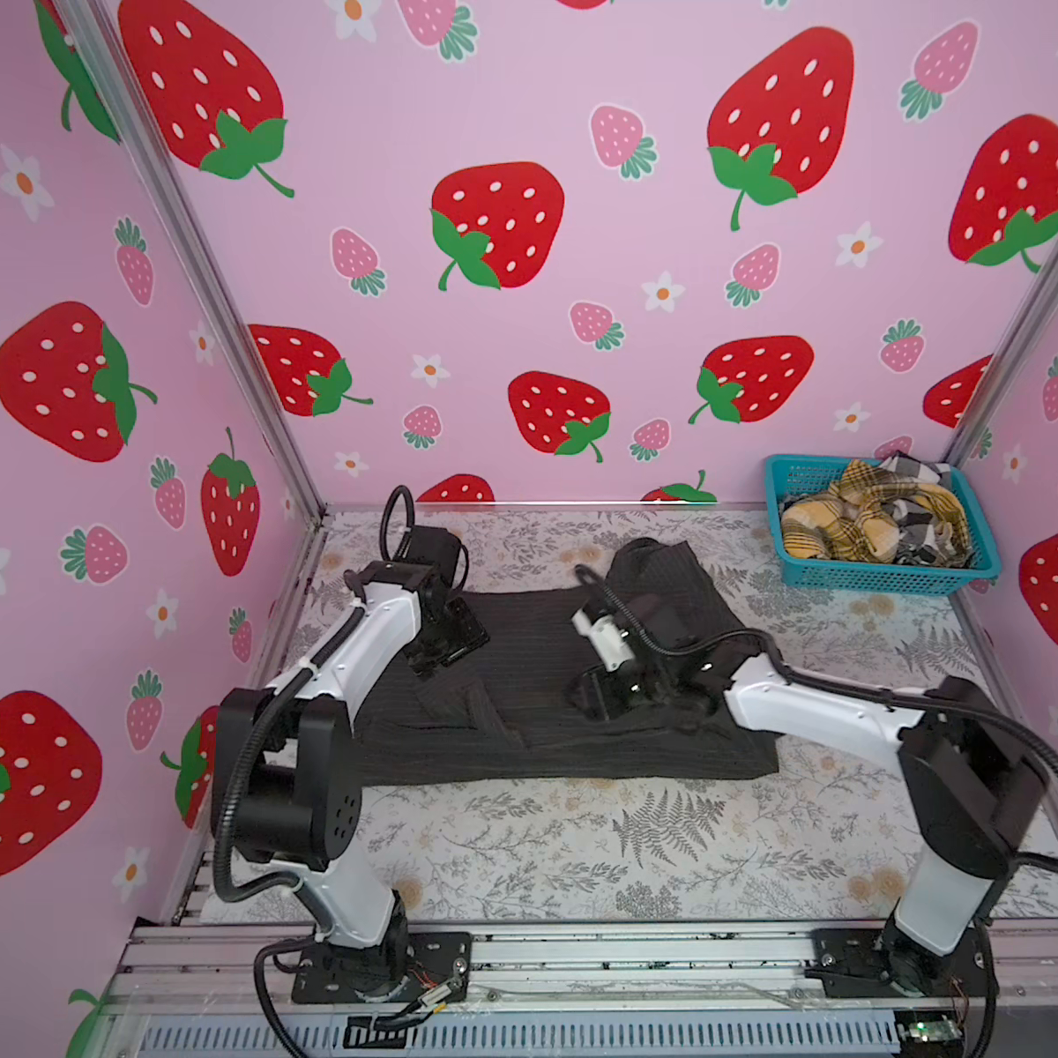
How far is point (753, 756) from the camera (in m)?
0.903
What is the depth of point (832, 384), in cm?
107.8
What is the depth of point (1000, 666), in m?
1.070
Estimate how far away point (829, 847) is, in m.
0.844
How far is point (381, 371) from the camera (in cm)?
105.2
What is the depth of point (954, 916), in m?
0.584
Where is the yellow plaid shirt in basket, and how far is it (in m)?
(852, 524), 1.071 m
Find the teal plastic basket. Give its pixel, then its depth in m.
(788, 475), 1.197 m
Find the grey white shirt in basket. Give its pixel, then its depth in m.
(924, 535), 1.004 m
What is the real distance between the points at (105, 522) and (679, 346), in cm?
80.9
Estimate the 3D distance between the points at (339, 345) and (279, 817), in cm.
77.9
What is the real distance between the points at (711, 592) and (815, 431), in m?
0.349
